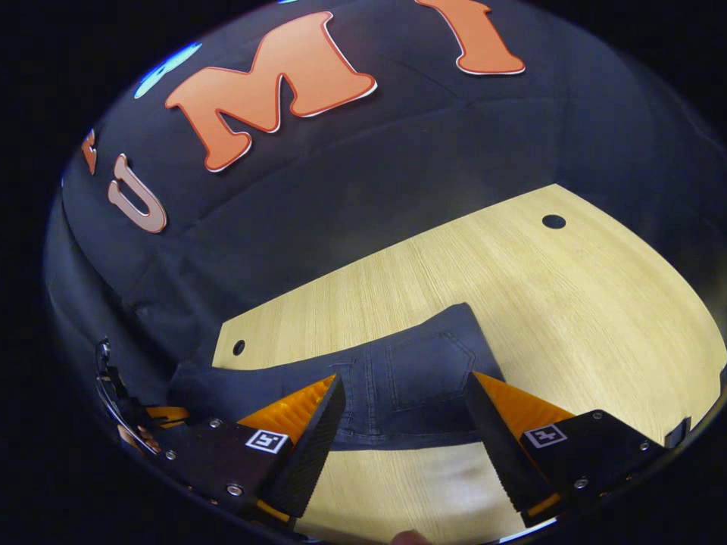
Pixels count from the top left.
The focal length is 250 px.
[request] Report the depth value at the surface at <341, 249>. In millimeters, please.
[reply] 579 millimeters
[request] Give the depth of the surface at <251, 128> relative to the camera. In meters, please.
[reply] 0.323 meters
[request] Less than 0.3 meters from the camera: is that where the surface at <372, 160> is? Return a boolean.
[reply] false
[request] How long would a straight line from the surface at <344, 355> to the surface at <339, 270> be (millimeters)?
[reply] 288 millimeters
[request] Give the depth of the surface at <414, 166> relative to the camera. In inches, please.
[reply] 16.7 inches
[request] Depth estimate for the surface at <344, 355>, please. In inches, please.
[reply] 15.8 inches
